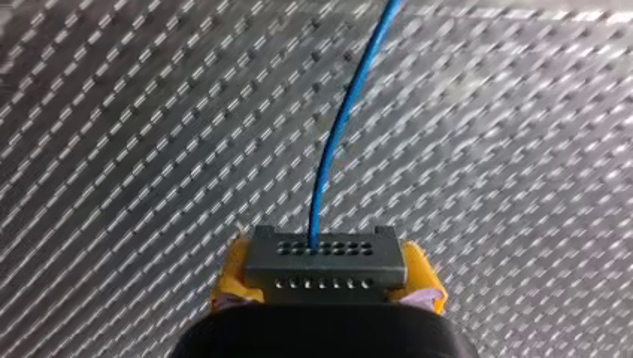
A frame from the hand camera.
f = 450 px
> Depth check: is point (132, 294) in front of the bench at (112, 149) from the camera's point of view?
Nope.
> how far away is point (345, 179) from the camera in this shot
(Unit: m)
About 0.321m.
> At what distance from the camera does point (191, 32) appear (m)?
About 0.273m.
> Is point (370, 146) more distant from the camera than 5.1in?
Yep.
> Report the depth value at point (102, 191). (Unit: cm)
About 33.1cm.
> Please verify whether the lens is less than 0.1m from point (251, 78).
Nope.
